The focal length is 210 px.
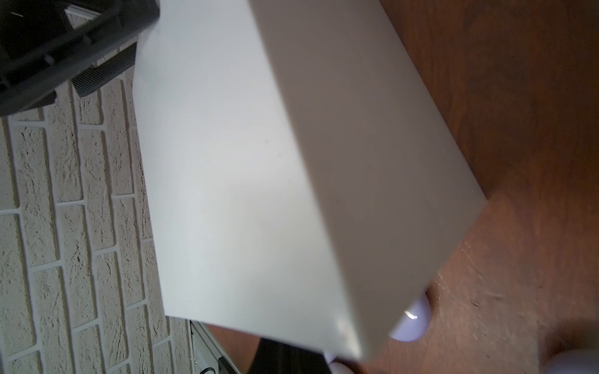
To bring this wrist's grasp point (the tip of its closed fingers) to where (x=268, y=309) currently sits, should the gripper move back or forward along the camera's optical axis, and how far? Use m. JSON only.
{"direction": "back", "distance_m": 0.031}

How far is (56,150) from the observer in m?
0.438

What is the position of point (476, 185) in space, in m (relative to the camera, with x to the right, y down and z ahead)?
(0.114, 0.001, 0.127)

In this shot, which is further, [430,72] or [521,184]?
[430,72]

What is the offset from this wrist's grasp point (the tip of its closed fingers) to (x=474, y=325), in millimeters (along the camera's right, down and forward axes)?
(118, 34, 39)

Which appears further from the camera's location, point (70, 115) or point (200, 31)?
point (70, 115)

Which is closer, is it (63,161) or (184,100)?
(184,100)

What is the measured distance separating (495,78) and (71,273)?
71.0cm

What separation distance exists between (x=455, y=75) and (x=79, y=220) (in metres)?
0.666

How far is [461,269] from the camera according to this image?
0.137 m

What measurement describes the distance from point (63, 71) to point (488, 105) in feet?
0.733

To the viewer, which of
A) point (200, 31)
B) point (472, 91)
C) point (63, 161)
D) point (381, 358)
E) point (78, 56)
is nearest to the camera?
point (200, 31)

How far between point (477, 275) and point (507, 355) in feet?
0.141

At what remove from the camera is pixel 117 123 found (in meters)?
0.505

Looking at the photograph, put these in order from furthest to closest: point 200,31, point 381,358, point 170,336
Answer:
point 170,336 → point 381,358 → point 200,31

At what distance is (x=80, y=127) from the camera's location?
464 mm

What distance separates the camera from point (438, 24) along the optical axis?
5.37 inches

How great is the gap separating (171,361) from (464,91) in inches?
31.63

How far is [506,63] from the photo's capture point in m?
0.116

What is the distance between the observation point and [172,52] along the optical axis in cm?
9.4

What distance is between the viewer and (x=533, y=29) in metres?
0.108

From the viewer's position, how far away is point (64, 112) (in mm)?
447

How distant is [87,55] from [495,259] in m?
0.244

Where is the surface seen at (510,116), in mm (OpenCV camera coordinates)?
(122, -35, 116)

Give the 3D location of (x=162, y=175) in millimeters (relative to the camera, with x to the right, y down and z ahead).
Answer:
(-69, -4, 115)

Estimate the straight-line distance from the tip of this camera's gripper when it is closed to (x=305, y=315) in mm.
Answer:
44

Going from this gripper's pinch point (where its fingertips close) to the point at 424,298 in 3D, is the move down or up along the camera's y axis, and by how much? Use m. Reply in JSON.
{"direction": "down", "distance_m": 0.024}
